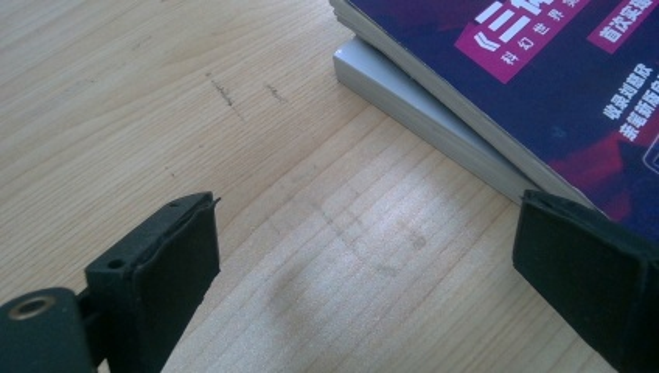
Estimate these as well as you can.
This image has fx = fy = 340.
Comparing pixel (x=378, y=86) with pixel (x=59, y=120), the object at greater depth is pixel (x=59, y=120).
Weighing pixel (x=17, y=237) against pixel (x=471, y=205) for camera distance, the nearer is pixel (x=471, y=205).
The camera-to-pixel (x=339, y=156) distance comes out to 14.9 centimeters.
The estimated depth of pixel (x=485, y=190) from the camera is 13.3 centimeters.
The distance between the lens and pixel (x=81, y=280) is 14.0 centimeters.
